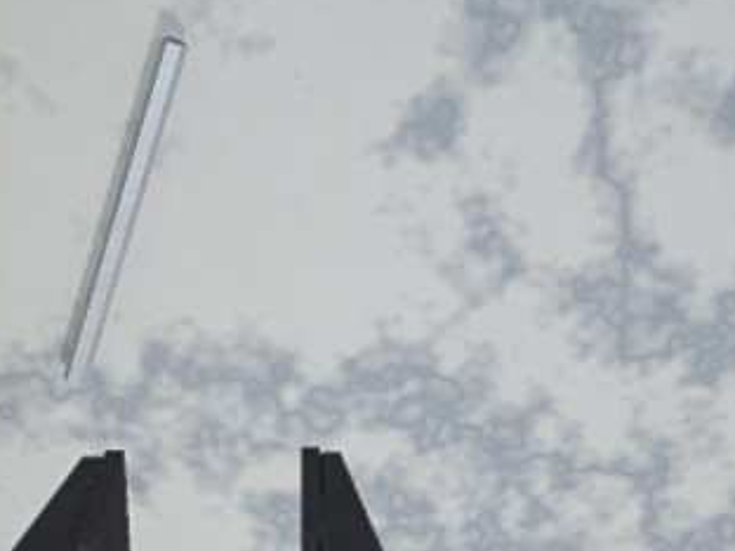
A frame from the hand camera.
In this image, the depth of the surface at (349, 41) is roughly 0.210m.
The surface at (547, 441) sits 0.251m from the camera.
The surface at (276, 76) sits 0.212m from the camera.
distance from the surface at (276, 76) to the surface at (173, 168) is roughly 0.029m
